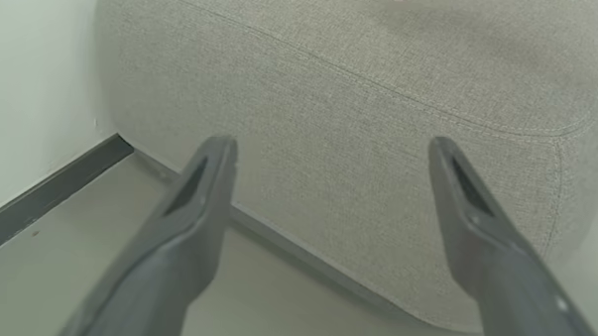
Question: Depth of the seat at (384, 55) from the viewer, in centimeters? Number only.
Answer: 40

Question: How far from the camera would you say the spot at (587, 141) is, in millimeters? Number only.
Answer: 373

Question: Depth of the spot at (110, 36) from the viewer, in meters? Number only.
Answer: 0.53

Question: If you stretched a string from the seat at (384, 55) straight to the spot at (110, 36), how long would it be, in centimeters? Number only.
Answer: 31

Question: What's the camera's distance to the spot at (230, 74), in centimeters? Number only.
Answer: 46

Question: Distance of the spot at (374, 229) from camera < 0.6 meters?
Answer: yes

